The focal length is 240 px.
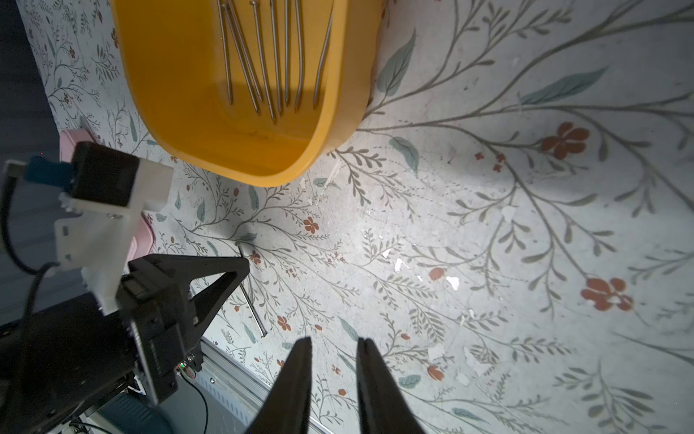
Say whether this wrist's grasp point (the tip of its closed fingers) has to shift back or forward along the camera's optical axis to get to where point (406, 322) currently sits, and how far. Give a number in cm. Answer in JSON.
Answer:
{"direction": "forward", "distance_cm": 9.1}

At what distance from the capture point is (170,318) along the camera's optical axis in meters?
0.151

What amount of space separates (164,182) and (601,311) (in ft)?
0.868

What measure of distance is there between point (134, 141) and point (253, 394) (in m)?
0.360

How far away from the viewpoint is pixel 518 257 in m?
0.137

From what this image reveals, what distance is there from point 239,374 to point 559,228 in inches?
15.92

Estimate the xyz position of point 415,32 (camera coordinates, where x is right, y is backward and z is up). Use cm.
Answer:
(4.2, -13.1, 9.0)

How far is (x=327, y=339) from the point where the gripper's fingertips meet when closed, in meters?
0.156

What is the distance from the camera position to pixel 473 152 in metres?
0.134

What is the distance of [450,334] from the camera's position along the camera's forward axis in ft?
0.561

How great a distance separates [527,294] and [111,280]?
0.247m

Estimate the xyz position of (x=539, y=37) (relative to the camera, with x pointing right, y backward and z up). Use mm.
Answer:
(91, -109, 73)

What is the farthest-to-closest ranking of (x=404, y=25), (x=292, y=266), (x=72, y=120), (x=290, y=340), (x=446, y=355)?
(x=72, y=120), (x=290, y=340), (x=292, y=266), (x=446, y=355), (x=404, y=25)

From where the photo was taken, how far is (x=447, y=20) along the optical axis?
0.403 ft

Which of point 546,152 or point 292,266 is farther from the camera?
point 292,266

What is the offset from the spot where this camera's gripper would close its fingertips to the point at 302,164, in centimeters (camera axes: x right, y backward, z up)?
(-1.7, -1.6, 7.1)

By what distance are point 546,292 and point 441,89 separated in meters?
0.120

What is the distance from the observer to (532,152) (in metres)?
0.121

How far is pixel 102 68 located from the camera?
0.302m

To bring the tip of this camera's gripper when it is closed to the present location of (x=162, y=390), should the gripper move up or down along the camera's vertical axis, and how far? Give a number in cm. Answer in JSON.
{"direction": "down", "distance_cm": 5.2}

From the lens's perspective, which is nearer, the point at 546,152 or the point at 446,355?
the point at 546,152

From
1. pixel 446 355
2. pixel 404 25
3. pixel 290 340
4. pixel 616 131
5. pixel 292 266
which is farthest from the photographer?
pixel 290 340

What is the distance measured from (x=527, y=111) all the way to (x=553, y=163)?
2.7 centimetres

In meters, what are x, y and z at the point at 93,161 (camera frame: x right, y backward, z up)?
(-0.136, -0.135, 0.026)

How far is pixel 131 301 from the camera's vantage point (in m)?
0.143

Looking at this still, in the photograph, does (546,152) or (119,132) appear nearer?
(546,152)

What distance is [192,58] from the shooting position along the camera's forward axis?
0.187m
